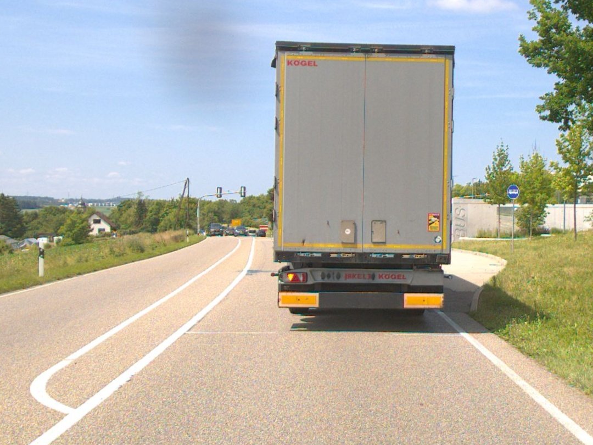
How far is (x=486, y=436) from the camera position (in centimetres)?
632

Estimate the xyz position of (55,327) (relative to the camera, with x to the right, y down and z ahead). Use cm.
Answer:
(-357, 149, 1353)

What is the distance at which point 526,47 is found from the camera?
2479cm

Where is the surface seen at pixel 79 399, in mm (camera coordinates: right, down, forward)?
(-1872, 1461, 7850)

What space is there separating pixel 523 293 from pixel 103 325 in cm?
842

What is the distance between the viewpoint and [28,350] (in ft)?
35.9

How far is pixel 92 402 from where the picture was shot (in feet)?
24.9

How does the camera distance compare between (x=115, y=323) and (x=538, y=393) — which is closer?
(x=538, y=393)

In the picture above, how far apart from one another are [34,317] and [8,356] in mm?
4641

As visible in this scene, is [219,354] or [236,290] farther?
[236,290]

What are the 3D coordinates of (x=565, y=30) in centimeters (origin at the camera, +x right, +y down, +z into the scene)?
(760, -517, 2459)

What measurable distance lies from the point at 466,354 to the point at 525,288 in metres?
8.74

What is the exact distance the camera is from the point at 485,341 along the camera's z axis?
1165 centimetres

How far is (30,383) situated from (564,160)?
3502 centimetres

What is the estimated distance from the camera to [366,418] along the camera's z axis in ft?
22.7

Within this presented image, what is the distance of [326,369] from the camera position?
9.30m

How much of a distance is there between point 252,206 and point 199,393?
4.53 meters

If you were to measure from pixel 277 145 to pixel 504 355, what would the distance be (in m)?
3.99

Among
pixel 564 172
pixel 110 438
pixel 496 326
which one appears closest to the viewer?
pixel 110 438

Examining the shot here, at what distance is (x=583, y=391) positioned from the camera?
8122 mm

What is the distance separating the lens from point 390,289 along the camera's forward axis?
43.9 ft

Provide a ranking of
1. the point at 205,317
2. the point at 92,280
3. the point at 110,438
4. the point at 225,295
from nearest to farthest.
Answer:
the point at 110,438 → the point at 205,317 → the point at 225,295 → the point at 92,280

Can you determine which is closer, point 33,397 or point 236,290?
point 33,397
